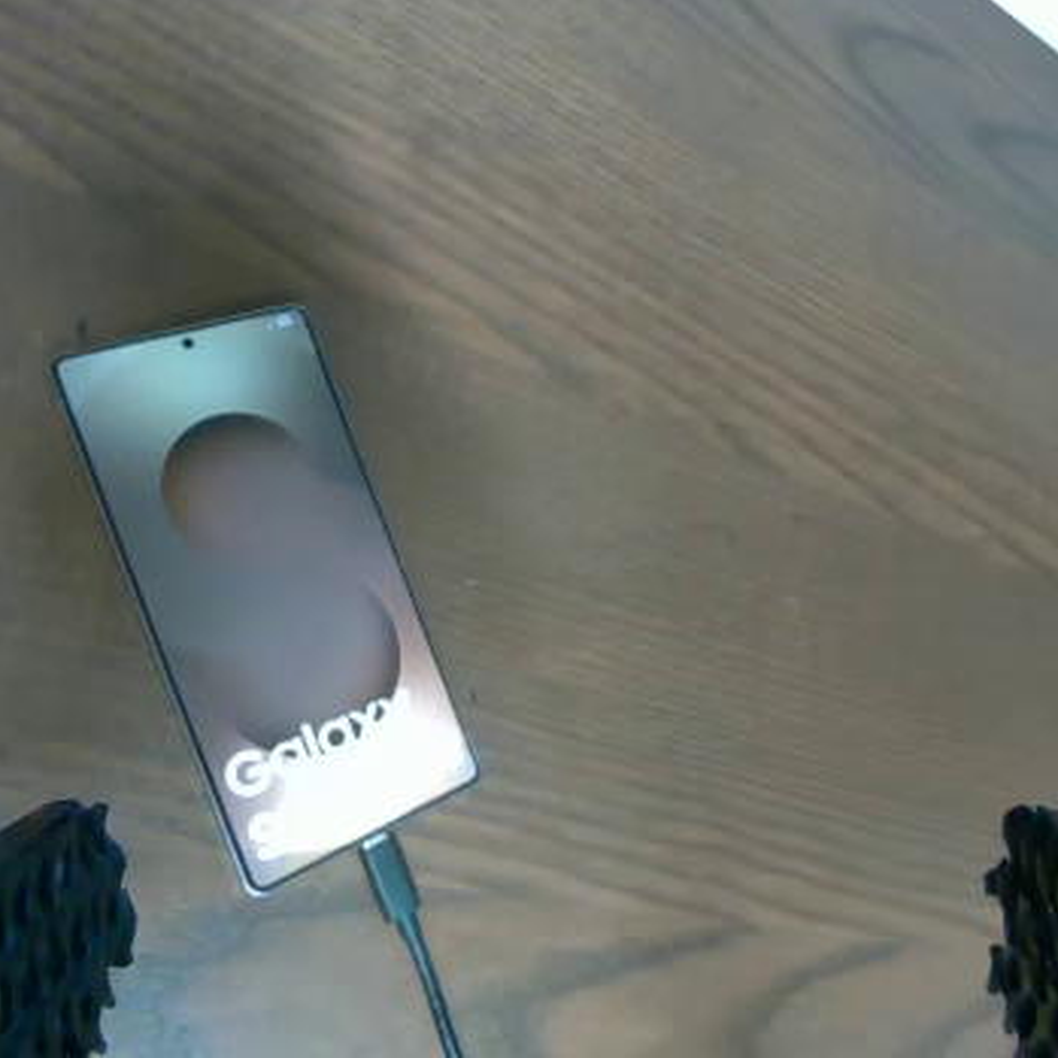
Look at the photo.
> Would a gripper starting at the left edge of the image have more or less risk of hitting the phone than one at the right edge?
More.
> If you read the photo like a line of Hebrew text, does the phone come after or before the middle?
After.
